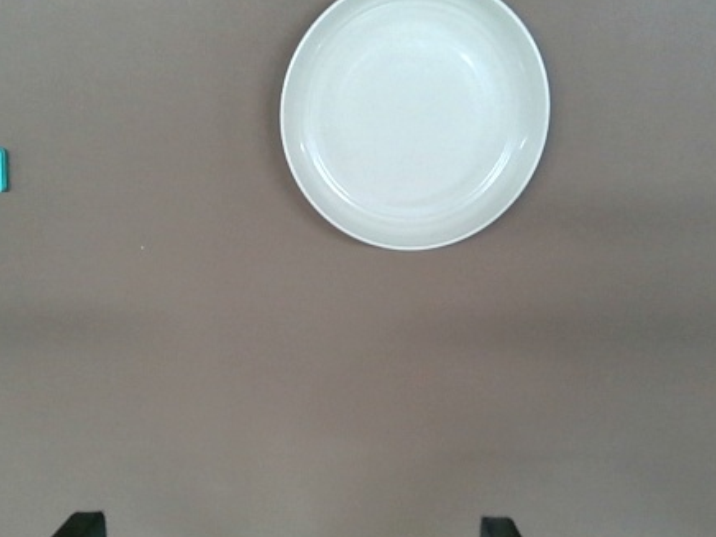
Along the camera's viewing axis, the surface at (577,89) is 49 centimetres out.
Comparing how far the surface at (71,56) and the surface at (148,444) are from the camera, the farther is the surface at (148,444).
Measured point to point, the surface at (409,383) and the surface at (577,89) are 28 centimetres apart.
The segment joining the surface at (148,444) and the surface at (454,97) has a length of 41 centimetres.
